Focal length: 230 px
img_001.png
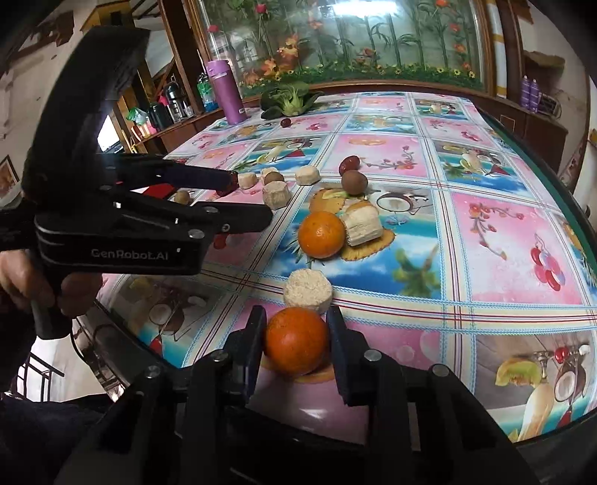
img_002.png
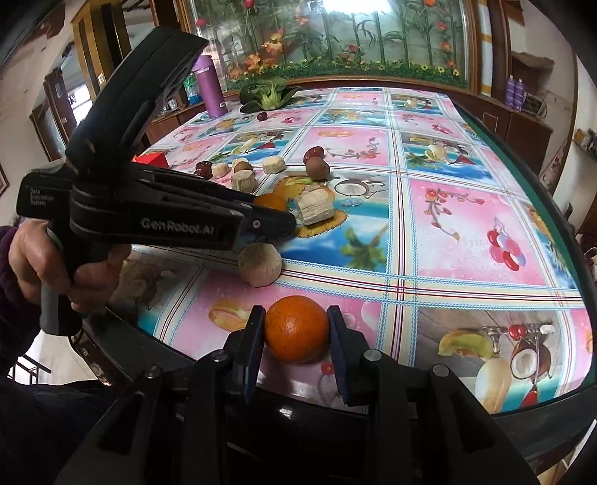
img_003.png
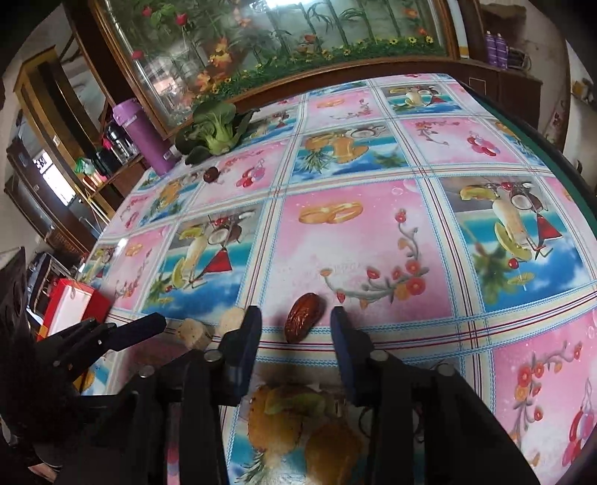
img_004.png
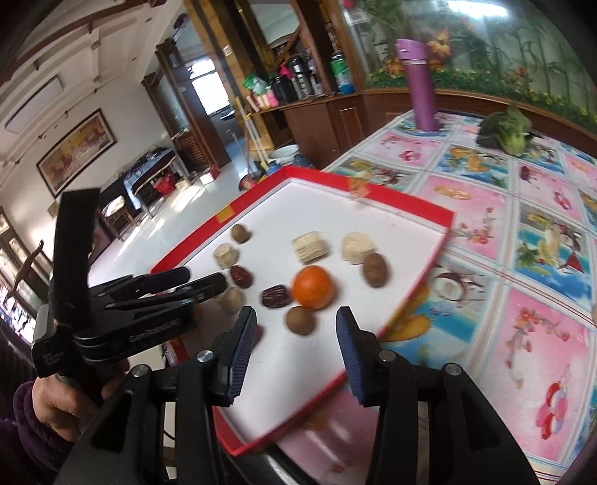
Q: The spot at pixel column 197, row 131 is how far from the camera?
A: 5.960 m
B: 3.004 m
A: B: 3.004 m
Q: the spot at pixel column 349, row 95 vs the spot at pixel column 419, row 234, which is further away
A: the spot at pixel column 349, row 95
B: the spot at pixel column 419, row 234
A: A: the spot at pixel column 349, row 95
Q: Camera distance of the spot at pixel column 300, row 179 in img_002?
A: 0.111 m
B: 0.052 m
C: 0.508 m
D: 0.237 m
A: D: 0.237 m
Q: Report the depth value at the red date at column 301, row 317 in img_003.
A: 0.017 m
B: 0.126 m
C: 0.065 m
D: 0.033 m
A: B: 0.126 m
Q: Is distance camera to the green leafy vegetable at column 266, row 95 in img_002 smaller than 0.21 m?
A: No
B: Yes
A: A: No
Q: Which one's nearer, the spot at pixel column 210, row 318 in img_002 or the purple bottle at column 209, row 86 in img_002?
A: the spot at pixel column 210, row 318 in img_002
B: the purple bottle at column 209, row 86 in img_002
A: A: the spot at pixel column 210, row 318 in img_002
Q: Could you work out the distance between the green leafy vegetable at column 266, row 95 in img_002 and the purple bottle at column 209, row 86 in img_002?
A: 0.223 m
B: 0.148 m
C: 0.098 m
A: A: 0.223 m
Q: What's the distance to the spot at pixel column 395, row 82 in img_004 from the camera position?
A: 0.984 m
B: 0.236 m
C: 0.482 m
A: A: 0.984 m
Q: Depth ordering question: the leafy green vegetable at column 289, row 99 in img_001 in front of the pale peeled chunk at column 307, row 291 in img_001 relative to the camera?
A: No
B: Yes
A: A: No
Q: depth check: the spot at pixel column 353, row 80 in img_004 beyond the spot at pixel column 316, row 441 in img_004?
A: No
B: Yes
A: B: Yes
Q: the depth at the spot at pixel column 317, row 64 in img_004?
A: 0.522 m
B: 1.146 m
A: B: 1.146 m
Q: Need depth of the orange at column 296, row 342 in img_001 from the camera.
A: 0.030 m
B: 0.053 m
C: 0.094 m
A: C: 0.094 m
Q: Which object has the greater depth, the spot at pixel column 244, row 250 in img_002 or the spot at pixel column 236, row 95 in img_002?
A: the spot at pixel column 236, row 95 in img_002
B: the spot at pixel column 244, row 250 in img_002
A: A: the spot at pixel column 236, row 95 in img_002
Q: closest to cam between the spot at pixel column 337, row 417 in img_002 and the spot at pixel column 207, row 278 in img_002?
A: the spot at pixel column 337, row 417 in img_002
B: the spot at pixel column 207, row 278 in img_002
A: A: the spot at pixel column 337, row 417 in img_002
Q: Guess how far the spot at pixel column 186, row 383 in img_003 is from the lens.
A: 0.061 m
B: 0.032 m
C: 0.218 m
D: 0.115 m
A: A: 0.061 m
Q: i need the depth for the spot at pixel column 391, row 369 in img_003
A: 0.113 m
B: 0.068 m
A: B: 0.068 m
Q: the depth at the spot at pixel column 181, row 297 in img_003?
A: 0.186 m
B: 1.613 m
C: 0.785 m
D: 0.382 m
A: A: 0.186 m
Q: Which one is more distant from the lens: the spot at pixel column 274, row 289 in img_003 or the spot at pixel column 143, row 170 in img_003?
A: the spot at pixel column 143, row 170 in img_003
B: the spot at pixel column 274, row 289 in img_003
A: A: the spot at pixel column 143, row 170 in img_003
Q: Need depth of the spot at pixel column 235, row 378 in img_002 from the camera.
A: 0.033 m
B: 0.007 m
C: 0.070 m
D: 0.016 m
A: C: 0.070 m
